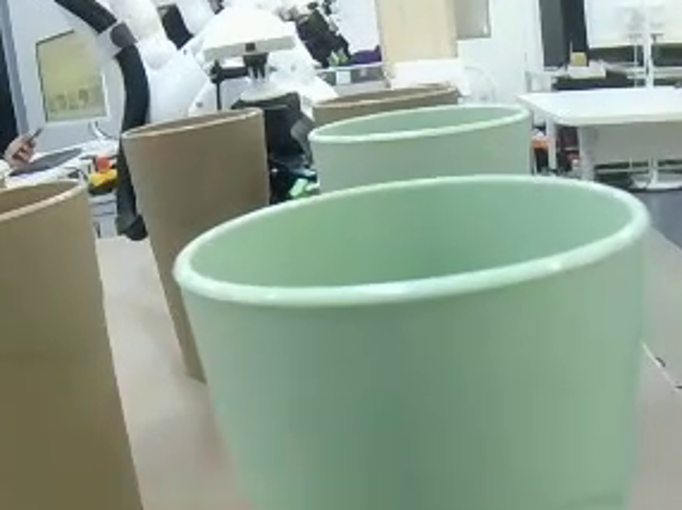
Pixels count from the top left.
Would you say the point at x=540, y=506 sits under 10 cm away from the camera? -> No
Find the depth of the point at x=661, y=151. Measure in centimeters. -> Approximately 165.7 cm
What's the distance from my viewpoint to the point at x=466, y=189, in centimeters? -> Approximately 19.1 cm
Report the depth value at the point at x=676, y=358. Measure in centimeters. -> Approximately 259.9 cm
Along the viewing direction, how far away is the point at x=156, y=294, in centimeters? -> Approximately 75.1 cm
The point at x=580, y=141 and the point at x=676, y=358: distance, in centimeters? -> Approximately 123.2 cm
